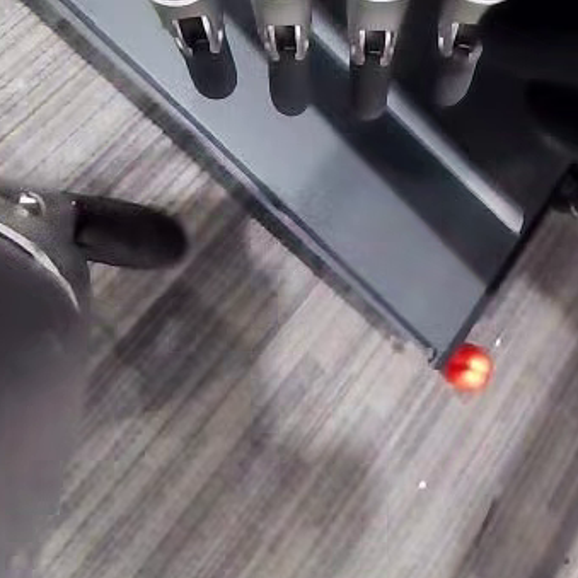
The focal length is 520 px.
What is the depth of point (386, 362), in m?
0.66
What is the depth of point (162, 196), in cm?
57.0
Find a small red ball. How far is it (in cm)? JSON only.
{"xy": [468, 367], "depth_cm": 63.8}
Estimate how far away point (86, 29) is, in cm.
42.3
